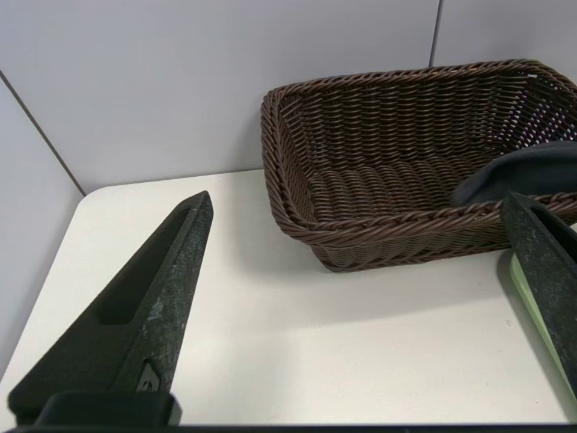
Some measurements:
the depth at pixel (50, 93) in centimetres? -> 39.1 centimeters
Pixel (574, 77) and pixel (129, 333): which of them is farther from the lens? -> pixel (574, 77)
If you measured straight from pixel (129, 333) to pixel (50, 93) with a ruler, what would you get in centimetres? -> 40.0 centimeters
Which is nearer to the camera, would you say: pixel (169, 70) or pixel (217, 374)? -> pixel (217, 374)
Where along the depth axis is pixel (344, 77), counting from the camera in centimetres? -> 38.2 centimeters
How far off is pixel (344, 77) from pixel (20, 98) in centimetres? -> 31.4 centimeters
